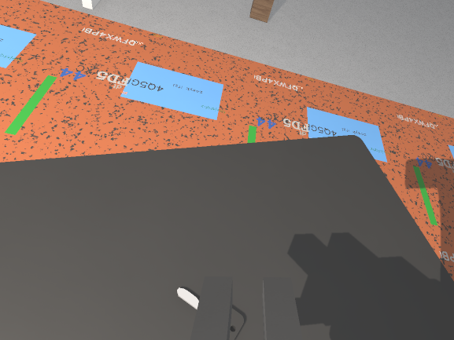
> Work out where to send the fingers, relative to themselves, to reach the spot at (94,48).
Left 0.169 m / up 0.119 m / forward 0.257 m.
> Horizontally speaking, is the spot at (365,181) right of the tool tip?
Yes.
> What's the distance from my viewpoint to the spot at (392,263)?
0.292 m.
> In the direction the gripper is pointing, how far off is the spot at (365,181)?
0.200 m.
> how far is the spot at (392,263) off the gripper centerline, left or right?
Right 0.128 m.
